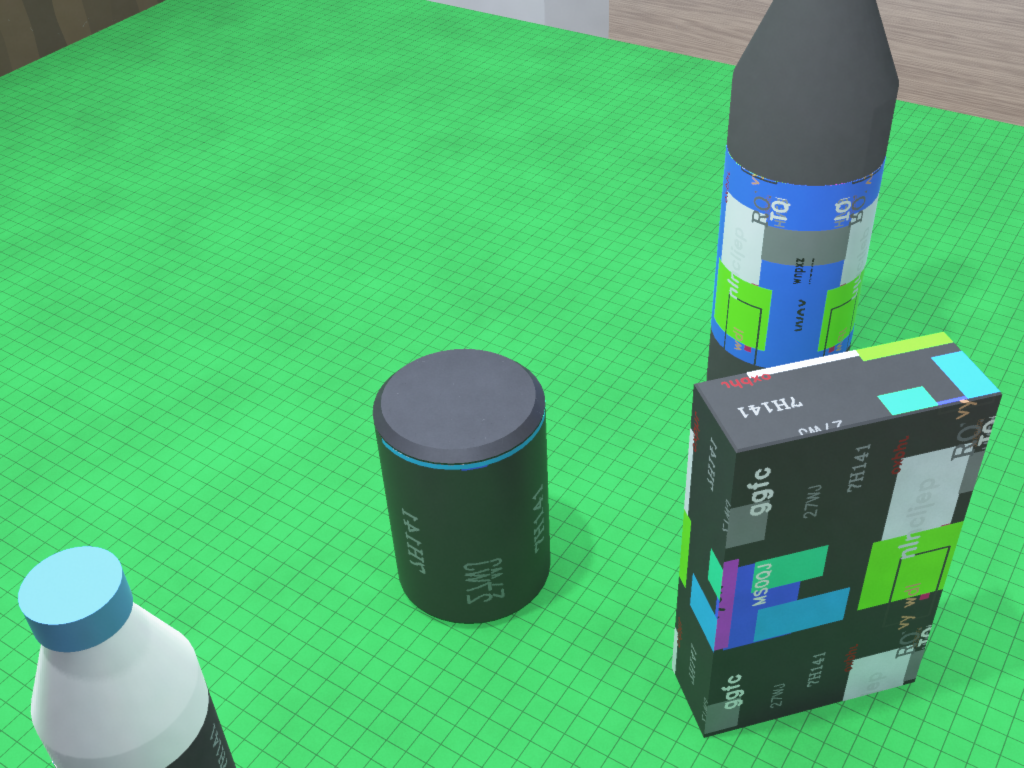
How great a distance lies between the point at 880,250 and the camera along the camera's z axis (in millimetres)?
751

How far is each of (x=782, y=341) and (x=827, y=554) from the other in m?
0.189

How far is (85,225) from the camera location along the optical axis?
819 mm

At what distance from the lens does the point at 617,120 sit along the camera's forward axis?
0.909 m

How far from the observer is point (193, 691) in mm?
367

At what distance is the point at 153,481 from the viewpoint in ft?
2.002

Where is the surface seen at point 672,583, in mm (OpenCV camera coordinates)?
(76, 95, 541)

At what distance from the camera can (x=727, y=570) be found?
1.340ft

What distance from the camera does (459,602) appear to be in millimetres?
513

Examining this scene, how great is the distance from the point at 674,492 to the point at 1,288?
0.475m

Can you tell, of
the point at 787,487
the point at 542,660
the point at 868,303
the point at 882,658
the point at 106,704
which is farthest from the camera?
the point at 868,303

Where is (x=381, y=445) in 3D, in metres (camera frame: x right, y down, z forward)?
(-0.055, 0.026, 0.477)

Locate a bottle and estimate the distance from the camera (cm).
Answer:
(113, 673), 34.4 cm

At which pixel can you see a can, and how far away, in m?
(466, 483), 0.465 m

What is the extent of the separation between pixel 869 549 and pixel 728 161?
218mm

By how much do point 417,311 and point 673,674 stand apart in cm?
30.9

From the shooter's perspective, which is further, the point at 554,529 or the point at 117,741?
the point at 554,529

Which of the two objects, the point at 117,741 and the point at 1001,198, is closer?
the point at 117,741

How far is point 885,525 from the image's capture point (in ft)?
1.367
